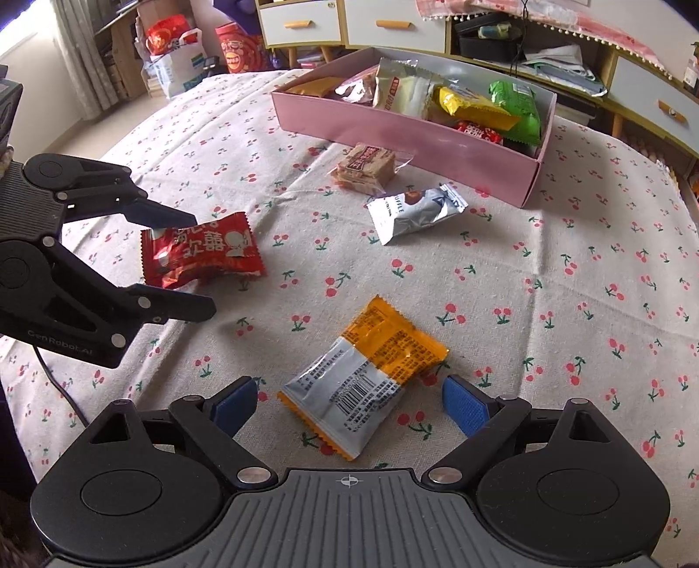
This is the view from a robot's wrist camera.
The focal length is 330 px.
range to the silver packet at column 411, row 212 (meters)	0.20
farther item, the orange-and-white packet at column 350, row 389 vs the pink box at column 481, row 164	pink box
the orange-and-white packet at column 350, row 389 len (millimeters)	72
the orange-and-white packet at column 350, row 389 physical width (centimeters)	4
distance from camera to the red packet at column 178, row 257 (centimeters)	18
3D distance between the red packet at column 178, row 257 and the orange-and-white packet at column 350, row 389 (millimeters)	128
